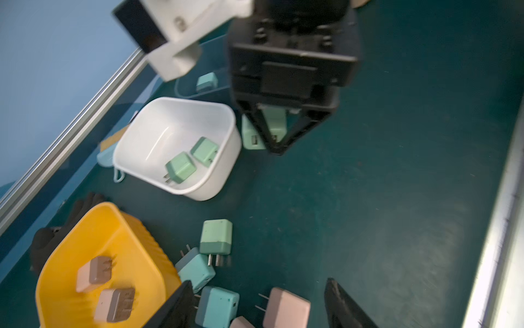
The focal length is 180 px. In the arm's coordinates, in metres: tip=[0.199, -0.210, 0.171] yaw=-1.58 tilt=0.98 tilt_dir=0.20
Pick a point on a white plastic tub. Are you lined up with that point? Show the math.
White plastic tub: at (158, 136)
Where the gripper would land if lowered straight down: (296, 277)
Gap right in the image ~ -0.282 m
Gap up in the image ~ 0.265 m
Image right, in the arm's axes = (cos(yaw), sin(yaw)) = (cos(-1.58), sin(-1.58)) = (-0.009, -1.000)
Image up, in the arm's axes = (-sin(yaw), cos(yaw)) = (1.000, -0.009)
Move = gap right * image right + gap up * image up = -0.282 * (-0.009, -1.000) + 0.265 * (1.000, -0.009) = (0.268, 0.280) m
Goal = tip + move = (0.199, -0.210) + (0.268, 0.280) = (0.467, 0.070) m
Length of the move = sqrt(0.268**2 + 0.280**2) = 0.388 m
Lined up (within 0.02 m)? 0.388 >= 0.02, so no
